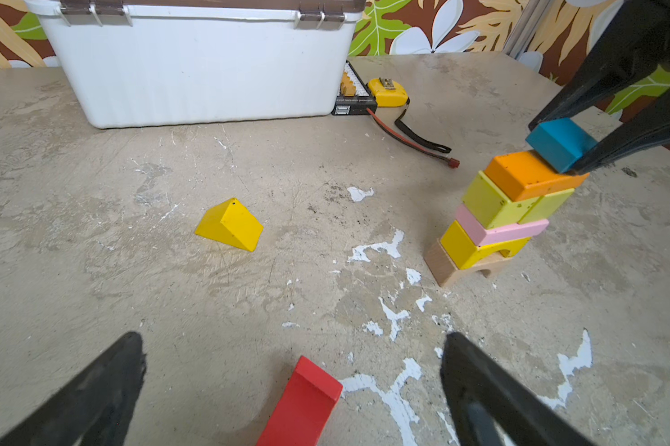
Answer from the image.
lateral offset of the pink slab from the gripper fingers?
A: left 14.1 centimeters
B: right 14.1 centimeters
B
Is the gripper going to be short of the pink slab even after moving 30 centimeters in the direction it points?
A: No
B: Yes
A
